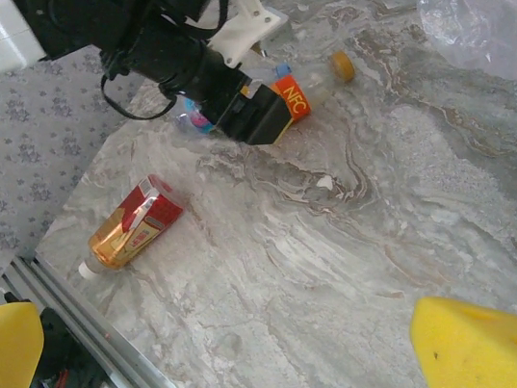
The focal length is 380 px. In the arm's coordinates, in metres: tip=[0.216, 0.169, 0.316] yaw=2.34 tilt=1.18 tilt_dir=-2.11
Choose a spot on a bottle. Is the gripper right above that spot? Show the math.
Bottle: at (151, 208)
Spot straight below the gripper: below the picture
Error right in the picture: about -0.267 m
Error up in the picture: about 0.257 m
Picture right, in the arm's axes = (cos(yaw), sin(yaw)) = (cos(2.34), sin(2.34)) = (-0.696, 0.718)
Picture up, in the arm's axes = (-sin(yaw), cos(yaw)) = (-0.718, -0.696)
Move = error right * picture right + error up * picture up = -0.267 * (-0.696, 0.718) + 0.257 * (-0.718, -0.696) = (0.001, -0.371) m
Goal = tip + move = (0.216, 0.169) + (0.001, -0.371) = (0.217, -0.202) m
Distance to move = sqrt(0.001^2 + (-0.371)^2) = 0.371 m
Lined up (within 0.02 m)? 0.371 >= 0.02, so no
